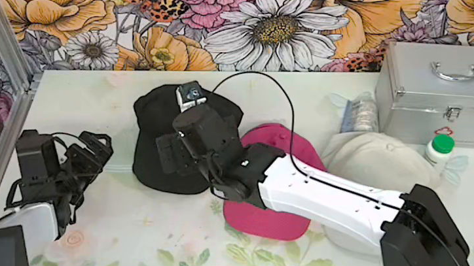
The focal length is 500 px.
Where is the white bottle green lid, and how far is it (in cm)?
(441, 147), 98.2 cm
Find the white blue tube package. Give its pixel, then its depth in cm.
(361, 114), 113.5 cm
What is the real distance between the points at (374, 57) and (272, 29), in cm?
27.6
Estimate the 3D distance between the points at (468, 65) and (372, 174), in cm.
33.8
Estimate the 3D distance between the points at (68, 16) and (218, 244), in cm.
62.3
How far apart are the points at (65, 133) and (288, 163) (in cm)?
40.0
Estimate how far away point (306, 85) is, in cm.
127.4
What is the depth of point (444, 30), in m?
1.184
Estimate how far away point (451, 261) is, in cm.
56.6
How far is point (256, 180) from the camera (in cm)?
64.6
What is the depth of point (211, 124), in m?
0.690
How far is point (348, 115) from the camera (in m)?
1.158
